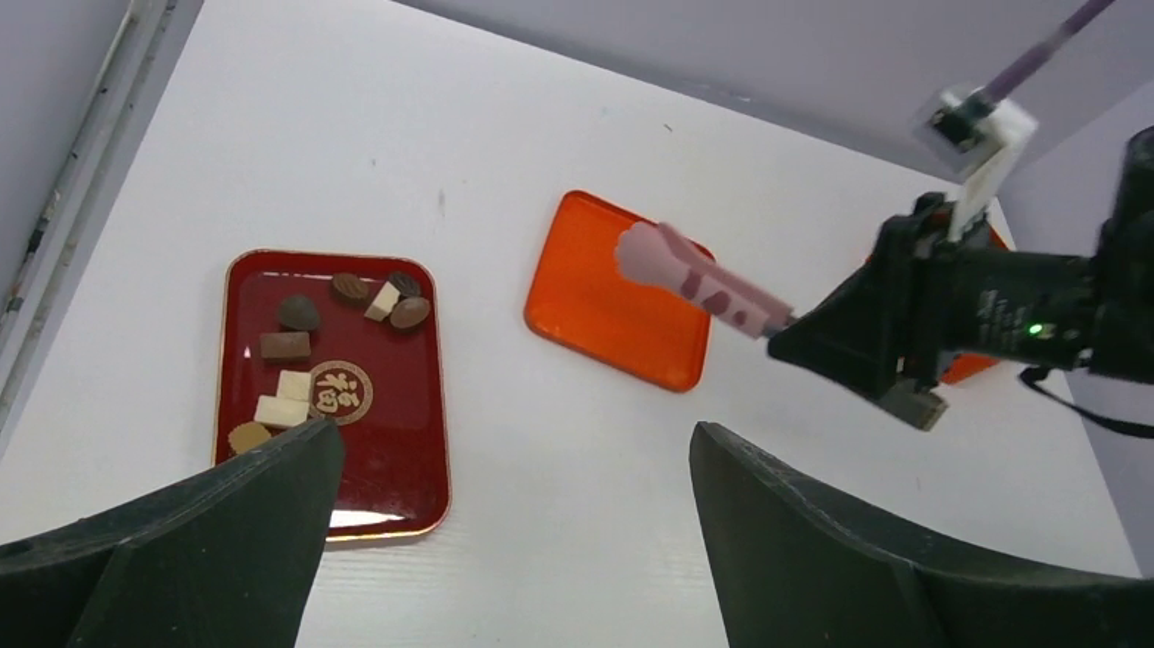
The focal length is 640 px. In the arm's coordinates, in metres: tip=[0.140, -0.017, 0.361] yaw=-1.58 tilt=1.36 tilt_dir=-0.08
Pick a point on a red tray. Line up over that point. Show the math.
Red tray: at (397, 479)
Where the gripper would land: (380, 592)
Gap right in the picture ≈ 0.002 m
Gap up in the picture ≈ 0.083 m
Picture right, in the arm's axes = (cos(yaw), sin(yaw)) = (cos(-1.58), sin(-1.58)) = (-0.009, -1.000)
Picture up, in the arm's axes = (-sin(yaw), cos(yaw)) = (1.000, -0.009)
Move = gap right · picture right + gap up · picture up = 0.002 · (-0.009, -1.000) + 0.083 · (1.000, -0.009) = (0.083, -0.003) m
Goal = tip + move = (0.140, -0.017) + (0.083, -0.003) = (0.223, -0.020) m
Length of the move = √(0.083² + (-0.003)²) = 0.083 m
Lined up before moving (within 0.02 m)? 0.083 ≥ 0.02, so no
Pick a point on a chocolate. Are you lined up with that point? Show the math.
Chocolate: at (283, 346)
Where the gripper would land: (380, 592)
Gap right in the picture ≈ -0.097 m
Gap up in the picture ≈ 0.173 m
Picture right, in the arm's axes = (cos(yaw), sin(yaw)) = (cos(-1.58), sin(-1.58)) = (-0.009, -1.000)
Picture up, in the arm's axes = (-sin(yaw), cos(yaw)) = (1.000, -0.009)
Move = gap right · picture right + gap up · picture up = -0.097 · (-0.009, -1.000) + 0.173 · (1.000, -0.009) = (0.174, 0.095) m
Goal = tip + move = (0.140, -0.017) + (0.174, 0.095) = (0.314, 0.078) m
Length of the move = √(0.174² + 0.095²) = 0.198 m
Lined up (within 0.02 m)? 0.198 ≥ 0.02, so no
